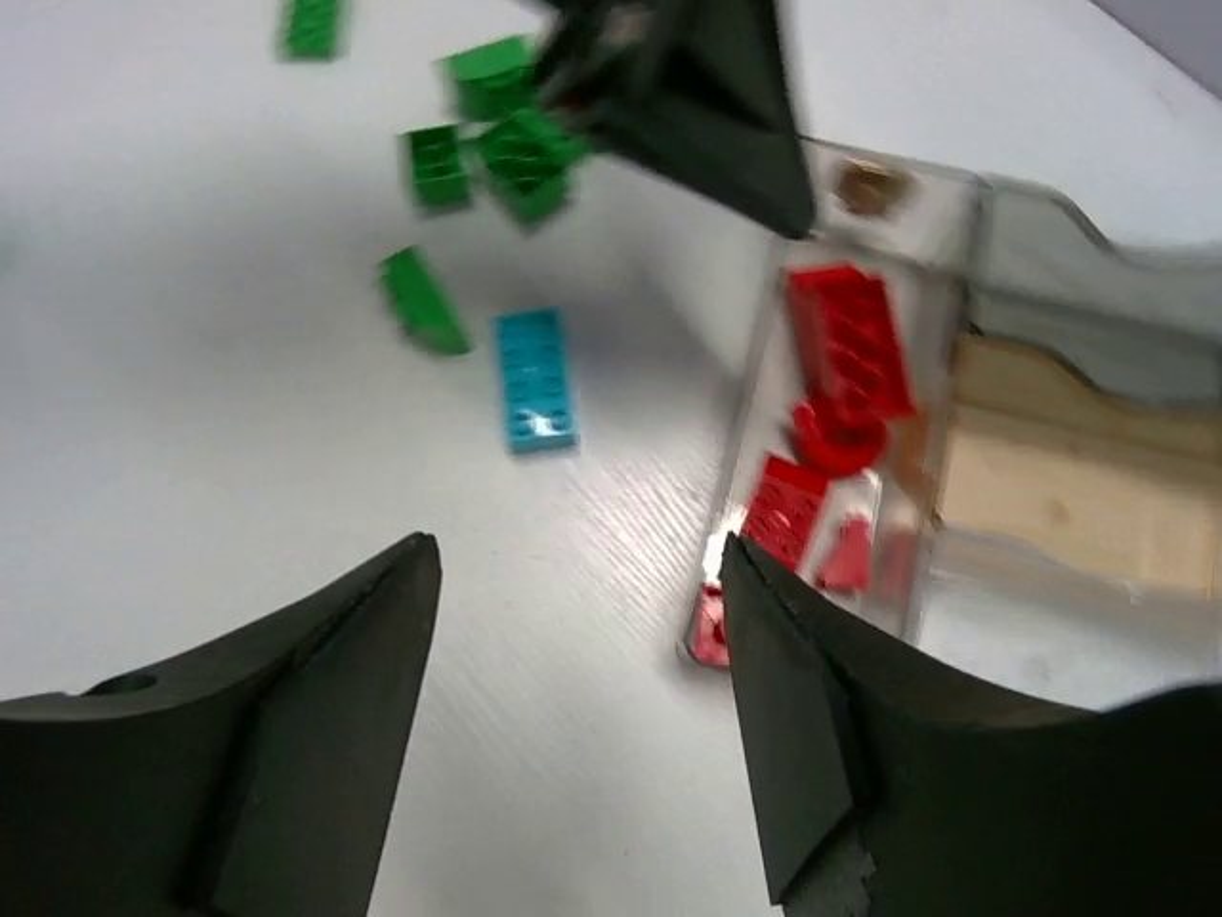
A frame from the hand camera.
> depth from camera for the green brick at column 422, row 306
roughly 34.1 cm
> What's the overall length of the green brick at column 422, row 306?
roughly 5.2 cm
